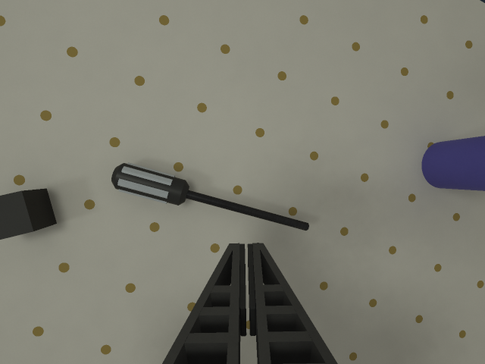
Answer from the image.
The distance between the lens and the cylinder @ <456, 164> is 16.4 centimeters.
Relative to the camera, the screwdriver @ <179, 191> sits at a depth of 15.0 centimeters.
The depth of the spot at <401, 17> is 18.5 centimeters.
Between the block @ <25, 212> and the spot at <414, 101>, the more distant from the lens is the spot at <414, 101>.
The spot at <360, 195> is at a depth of 18.5 centimeters.
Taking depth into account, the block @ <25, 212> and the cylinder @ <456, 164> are 24.9 centimeters apart.
